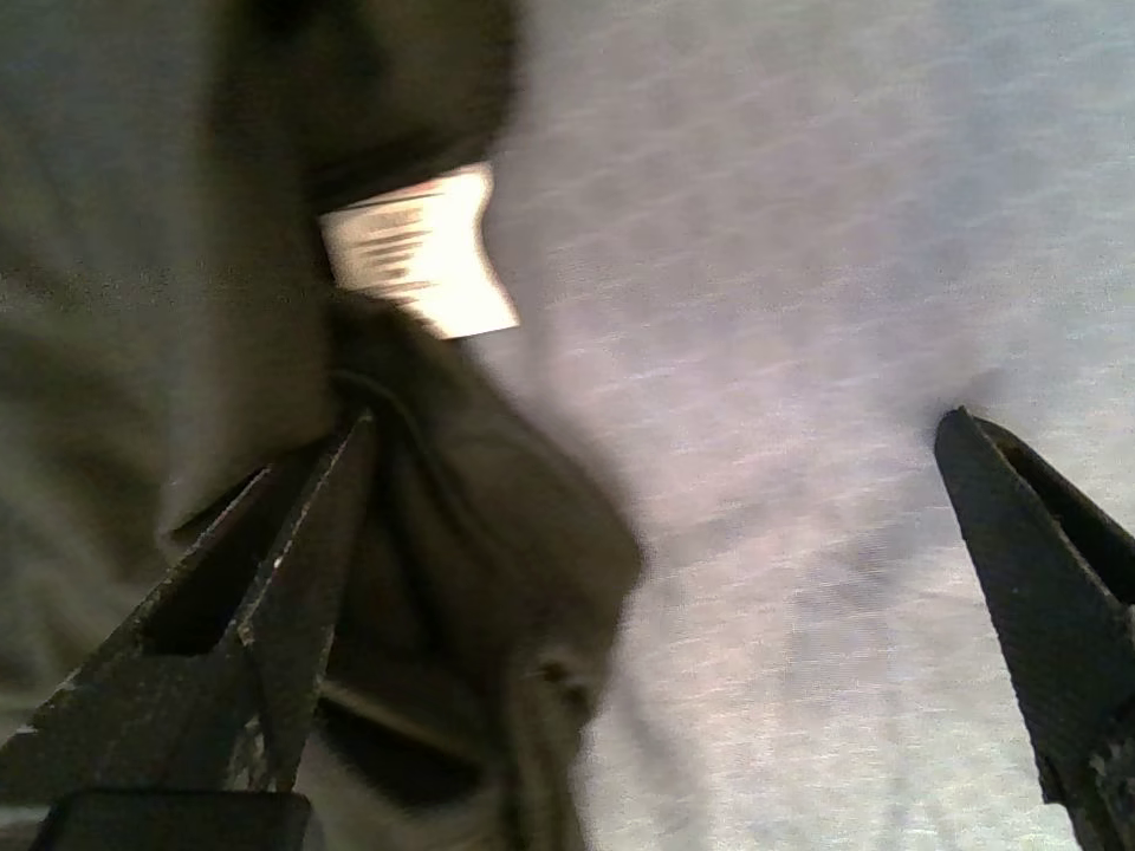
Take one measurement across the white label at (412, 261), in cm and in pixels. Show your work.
True size ≈ 2.4 cm
Edge pixels: (335, 277), (484, 247)
Apparent size = √((484 − 335)² + (277 − 247)²) = 152 px
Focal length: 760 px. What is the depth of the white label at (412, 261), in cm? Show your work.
Distance = focal length × true size ÷ apparent size = 760 × 2.4 ÷ 152 = 12.0 cm
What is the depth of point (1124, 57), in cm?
11.0
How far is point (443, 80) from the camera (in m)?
0.110
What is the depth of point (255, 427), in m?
0.106
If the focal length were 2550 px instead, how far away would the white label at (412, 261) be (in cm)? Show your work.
Distance = focal length × true size ÷ apparent size = 2550 × 2.4 ÷ 152 = 40.3 cm
